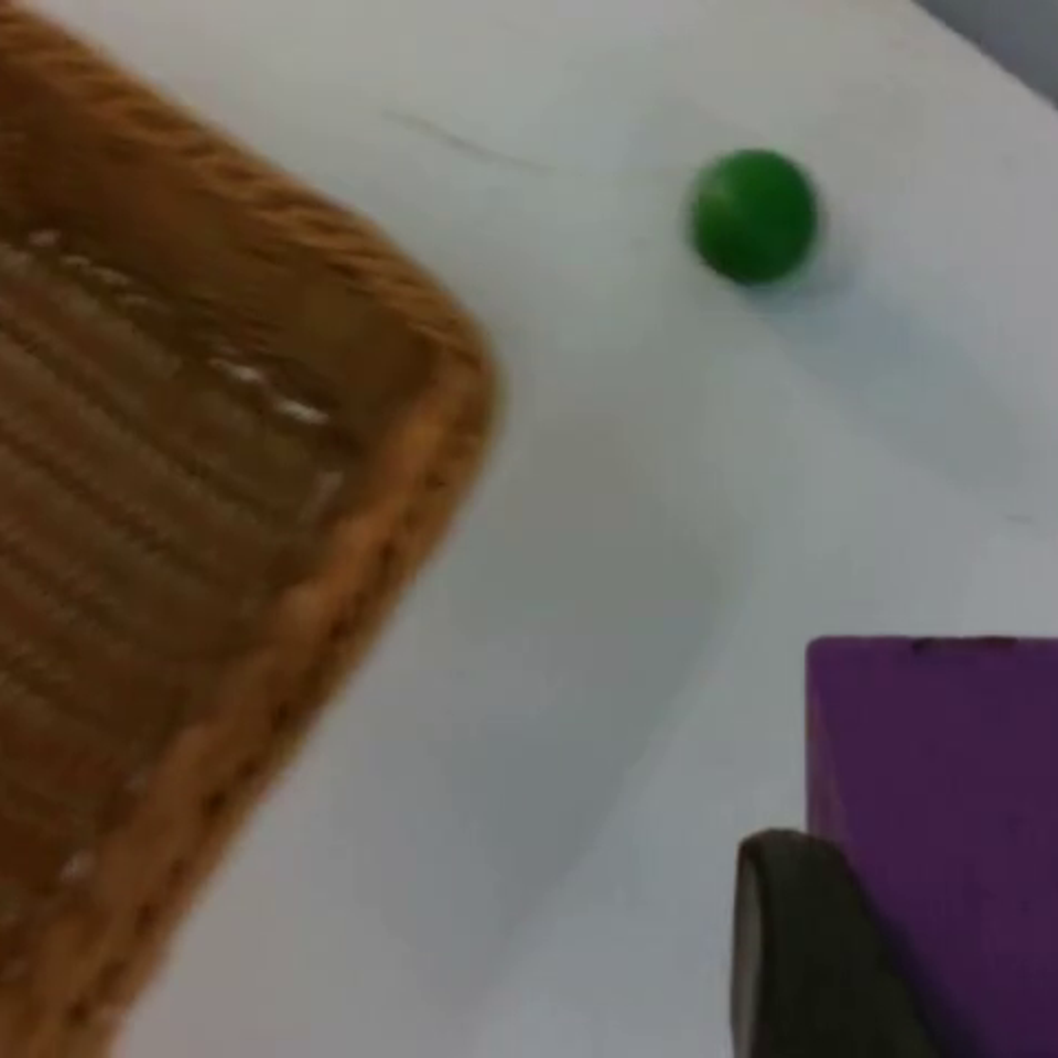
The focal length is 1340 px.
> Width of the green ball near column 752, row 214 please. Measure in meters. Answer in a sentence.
The green ball near column 752, row 214 is roughly 0.04 meters across.
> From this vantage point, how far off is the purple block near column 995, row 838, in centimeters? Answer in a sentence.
From the viewpoint of this photo, the purple block near column 995, row 838 is 11 centimeters away.
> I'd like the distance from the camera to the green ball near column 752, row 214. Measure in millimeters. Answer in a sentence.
The camera sees the green ball near column 752, row 214 at a depth of 443 millimeters.
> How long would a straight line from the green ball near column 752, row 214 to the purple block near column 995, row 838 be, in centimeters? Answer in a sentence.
distance from the green ball near column 752, row 214 to the purple block near column 995, row 838 is roughly 36 centimeters
